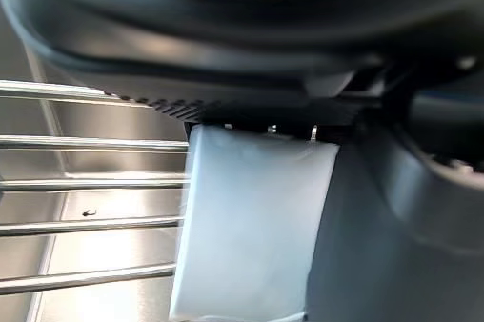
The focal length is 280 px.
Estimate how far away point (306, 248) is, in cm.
7.3
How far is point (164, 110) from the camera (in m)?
0.071
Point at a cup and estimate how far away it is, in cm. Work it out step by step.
Pixel: (252, 223)
Opposite edges: (181, 222), (315, 242)
Size in pixels = √((315 − 181)² + (242 − 222)²) = 135 px
Real size ≈ 3.6 cm
Depth = focal length × real size / size in pixels = 280 × 3.6 / 135 = 7.5 cm
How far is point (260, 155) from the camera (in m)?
0.074
